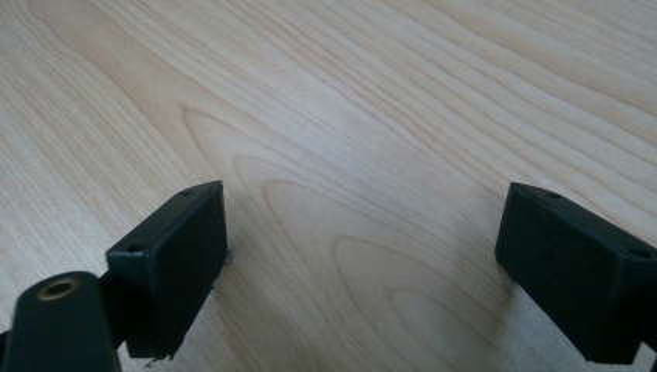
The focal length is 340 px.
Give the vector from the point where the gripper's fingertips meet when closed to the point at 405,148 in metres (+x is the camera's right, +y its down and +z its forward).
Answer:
(0.019, -0.020, 0.007)

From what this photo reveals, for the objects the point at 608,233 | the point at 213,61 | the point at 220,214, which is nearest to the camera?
the point at 608,233

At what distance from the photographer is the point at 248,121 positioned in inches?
4.96

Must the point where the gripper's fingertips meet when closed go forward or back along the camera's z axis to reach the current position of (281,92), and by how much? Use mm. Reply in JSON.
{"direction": "forward", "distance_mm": 20}

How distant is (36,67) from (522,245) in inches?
7.49

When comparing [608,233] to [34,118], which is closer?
[608,233]

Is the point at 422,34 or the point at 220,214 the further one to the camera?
the point at 422,34

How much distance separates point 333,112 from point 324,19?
54 millimetres

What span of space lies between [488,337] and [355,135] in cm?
7.5

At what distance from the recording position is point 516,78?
0.14m

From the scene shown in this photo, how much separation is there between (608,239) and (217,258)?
3.32 inches

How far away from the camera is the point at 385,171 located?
0.12 metres

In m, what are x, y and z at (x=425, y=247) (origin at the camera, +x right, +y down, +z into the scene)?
(0.030, 0.019, 0.103)

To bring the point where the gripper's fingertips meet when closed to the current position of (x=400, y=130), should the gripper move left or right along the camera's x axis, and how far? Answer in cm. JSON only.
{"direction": "right", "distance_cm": 1.8}

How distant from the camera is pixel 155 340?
62mm

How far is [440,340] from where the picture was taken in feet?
0.30

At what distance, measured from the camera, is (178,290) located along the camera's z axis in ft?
0.22

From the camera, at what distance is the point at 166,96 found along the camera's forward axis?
0.13m

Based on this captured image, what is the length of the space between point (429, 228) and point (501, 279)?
2.5cm

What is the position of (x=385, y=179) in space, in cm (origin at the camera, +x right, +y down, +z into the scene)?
(1.9, -0.2, 11.4)

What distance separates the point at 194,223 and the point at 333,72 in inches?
3.54

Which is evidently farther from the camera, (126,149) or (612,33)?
(612,33)

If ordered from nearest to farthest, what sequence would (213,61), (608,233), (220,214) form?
(608,233), (220,214), (213,61)

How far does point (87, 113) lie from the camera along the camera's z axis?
12.8 centimetres

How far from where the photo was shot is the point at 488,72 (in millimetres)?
136

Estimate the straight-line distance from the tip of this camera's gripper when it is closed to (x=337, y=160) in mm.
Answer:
17

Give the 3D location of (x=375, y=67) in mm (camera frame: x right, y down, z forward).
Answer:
(20, -49, 138)
